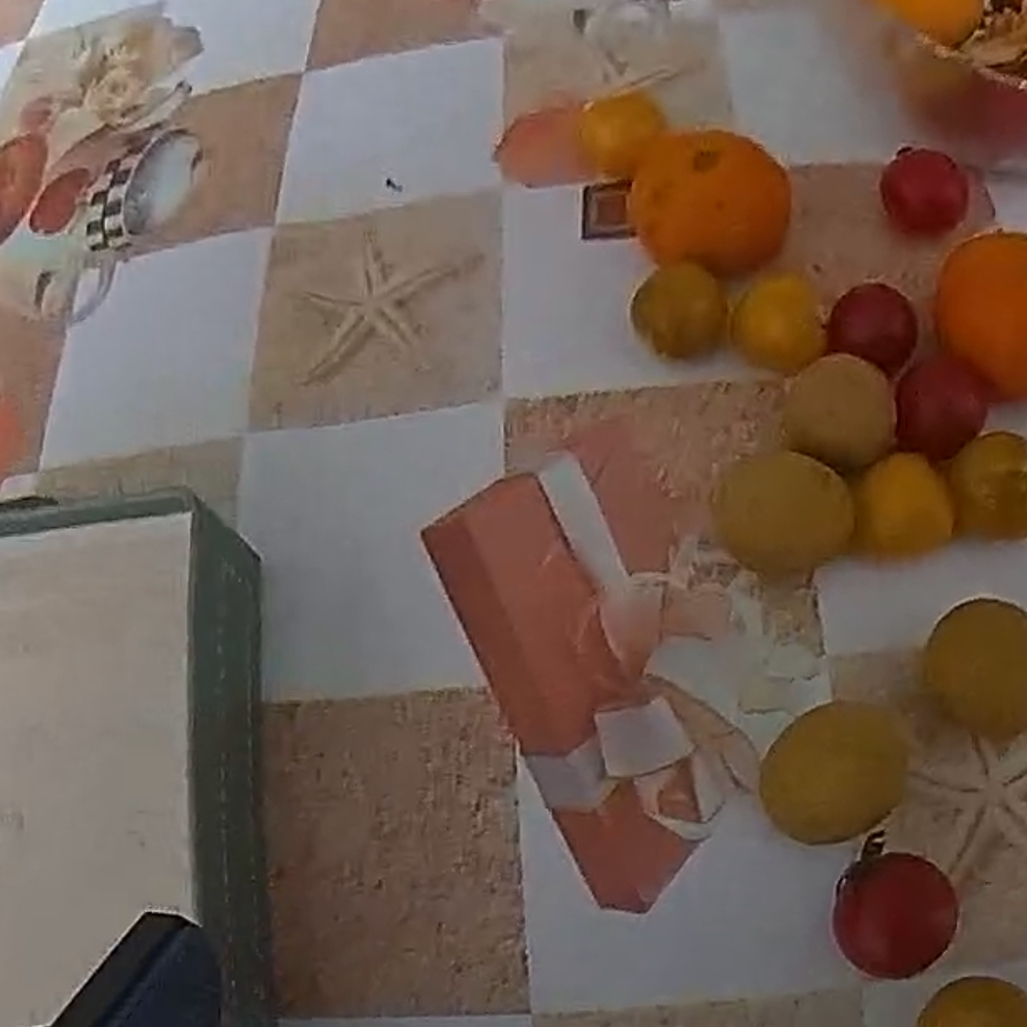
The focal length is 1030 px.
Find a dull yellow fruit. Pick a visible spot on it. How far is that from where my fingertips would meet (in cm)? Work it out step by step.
Where the fingertips would meet: pixel (640, 896), depth ~ 13.1 cm
Dull yellow fruit: pixel (831, 771), depth ~ 17.9 cm
Ahead = object depth - fingertip depth = 17.9 - 13.1 = 4.8 cm
Right of the fingertips ~ 3.4 cm
Down from the fingertips ~ -0.9 cm
Straight-line distance = sqrt(ahead**2 + right**2 + down**2) = sqrt(4.8**2 + 3.4**2 + (-0.9)**2) = 6.0 cm
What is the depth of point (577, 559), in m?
0.215
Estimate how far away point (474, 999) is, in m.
0.188
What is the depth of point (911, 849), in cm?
19.3
